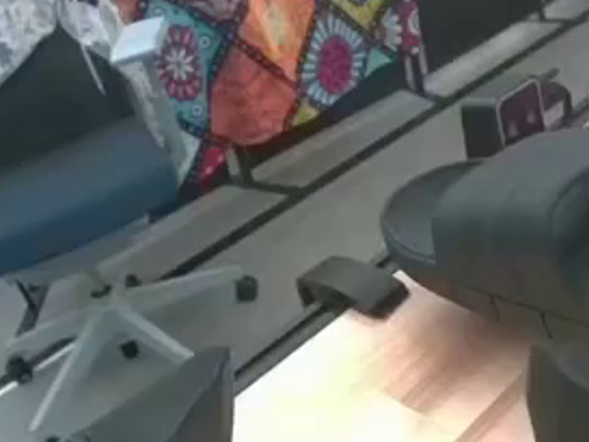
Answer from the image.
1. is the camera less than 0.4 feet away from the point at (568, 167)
nope
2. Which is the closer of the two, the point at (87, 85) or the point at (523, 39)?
point at (87, 85)
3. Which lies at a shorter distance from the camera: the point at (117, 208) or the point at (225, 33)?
point at (117, 208)
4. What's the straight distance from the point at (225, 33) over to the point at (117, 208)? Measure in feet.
3.2
